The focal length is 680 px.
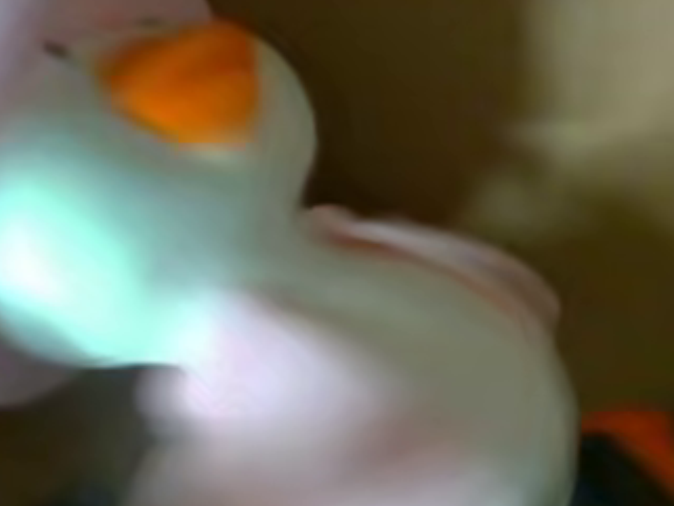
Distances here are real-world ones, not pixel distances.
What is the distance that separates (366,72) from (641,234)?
0.195 ft

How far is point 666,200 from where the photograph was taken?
0.404ft

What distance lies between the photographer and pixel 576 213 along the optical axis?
12.5 cm

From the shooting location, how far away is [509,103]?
0.114 metres

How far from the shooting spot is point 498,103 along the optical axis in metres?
0.114

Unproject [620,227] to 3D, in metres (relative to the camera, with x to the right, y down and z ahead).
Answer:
(0.052, -0.005, 0.127)

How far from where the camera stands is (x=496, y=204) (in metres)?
0.124

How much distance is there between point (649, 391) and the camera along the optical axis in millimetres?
148

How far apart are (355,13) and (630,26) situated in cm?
4.2

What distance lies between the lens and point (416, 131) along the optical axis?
117 mm

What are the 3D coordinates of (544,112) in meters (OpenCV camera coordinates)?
(0.034, -0.023, 0.115)

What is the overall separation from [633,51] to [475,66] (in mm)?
24

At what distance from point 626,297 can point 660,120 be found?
0.120 feet

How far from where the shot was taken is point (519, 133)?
4.60 inches

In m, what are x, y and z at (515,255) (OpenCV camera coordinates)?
(0.034, 0.000, 0.130)

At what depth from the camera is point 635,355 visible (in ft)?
0.468
